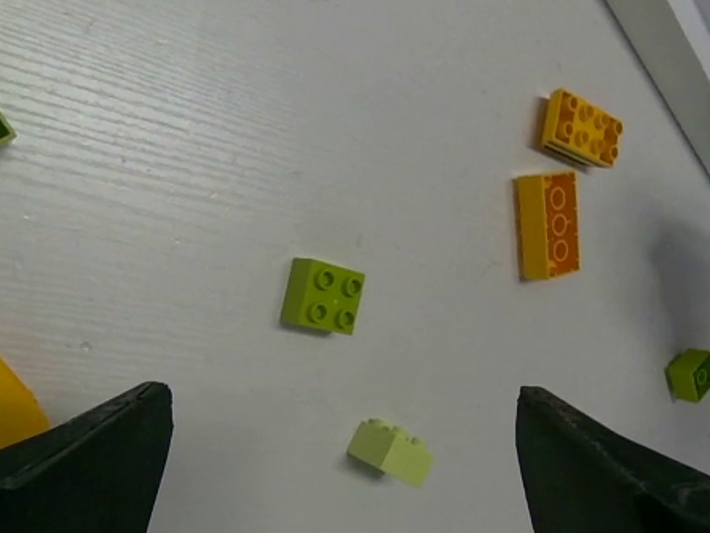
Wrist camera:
width of the orange lego seen at [546, 195] (centimeters)?

Around 3.7 cm

I'd like the real length of the lime-green brick seen at [383, 446], please. Answer in centimeters.

Around 4.3 cm

Would the lime-green brick seen at [383, 446] go between two walls 3.5 cm apart?

Yes

How long is the orange lego seen at [546, 195] please (centimeters)?

Around 6.3 cm

Of the two, the lime-green brick seen at [383, 446] and the orange lego seen at [546, 195], which one is farther back?

The orange lego

